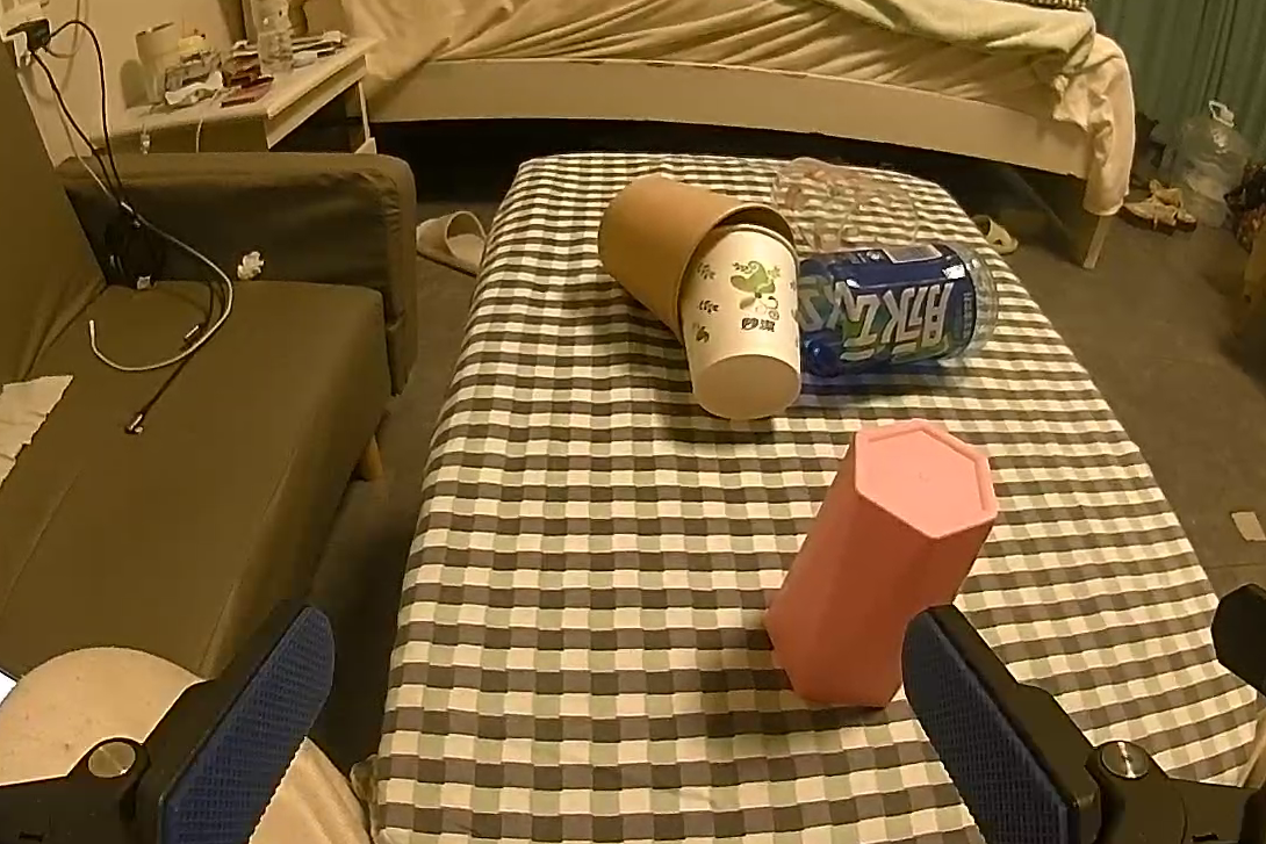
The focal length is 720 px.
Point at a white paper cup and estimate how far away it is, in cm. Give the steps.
Location: (742, 281)
Endpoints: (735, 228), (744, 419)
Span in the image = √((744 - 735)² + (419 - 228)²) = 191 px
True span ≈ 9.9 cm
Distance from the camera = focal length · true span / span in the image = 720 · 9.9 / 191 = 37.3 cm
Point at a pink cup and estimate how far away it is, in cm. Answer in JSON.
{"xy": [904, 523], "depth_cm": 19.3}
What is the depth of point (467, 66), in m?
1.385
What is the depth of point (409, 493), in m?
0.970
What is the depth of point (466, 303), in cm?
134.2
